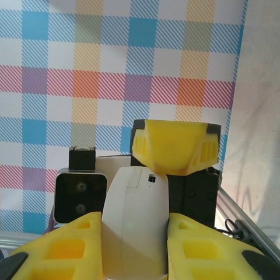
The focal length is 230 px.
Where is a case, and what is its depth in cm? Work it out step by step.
Pixel: (136, 227)
Opposite edges: (102, 222), (166, 222)
Size in pixels = 166 - 102 = 64 px
Actual size: about 2.3 cm
Distance from the camera = focal length * actual size / size in pixels = 230 * 2.3 / 64 = 8.3 cm
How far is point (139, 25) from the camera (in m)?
0.73
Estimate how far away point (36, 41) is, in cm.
75.1
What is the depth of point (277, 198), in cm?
43.9
